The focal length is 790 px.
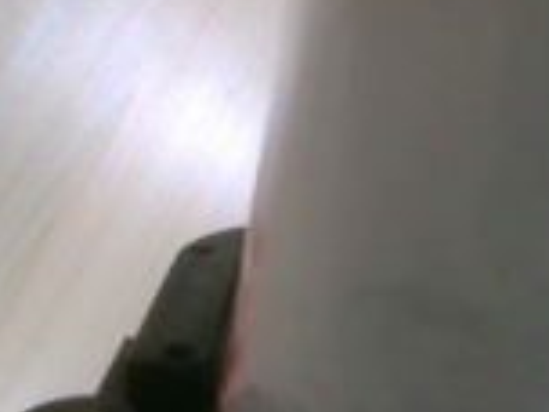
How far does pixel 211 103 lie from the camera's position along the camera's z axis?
0.367 meters

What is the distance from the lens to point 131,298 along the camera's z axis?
39.9 cm

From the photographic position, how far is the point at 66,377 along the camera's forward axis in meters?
0.388

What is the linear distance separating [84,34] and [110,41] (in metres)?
0.015

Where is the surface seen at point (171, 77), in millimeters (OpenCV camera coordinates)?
(-41, -52, 324)

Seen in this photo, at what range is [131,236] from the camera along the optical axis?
0.368 meters

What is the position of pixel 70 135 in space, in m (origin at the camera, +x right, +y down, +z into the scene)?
(-0.071, -0.024, 0.283)

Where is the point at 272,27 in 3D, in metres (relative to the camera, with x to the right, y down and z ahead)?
(0.000, -0.085, 0.378)

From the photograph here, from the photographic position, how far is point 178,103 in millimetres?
341

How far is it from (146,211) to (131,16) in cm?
11.5

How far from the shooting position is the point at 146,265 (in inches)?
15.61

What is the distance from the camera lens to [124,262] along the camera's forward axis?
37.7 cm

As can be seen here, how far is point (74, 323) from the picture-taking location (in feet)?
1.197

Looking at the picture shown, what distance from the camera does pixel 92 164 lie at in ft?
1.007
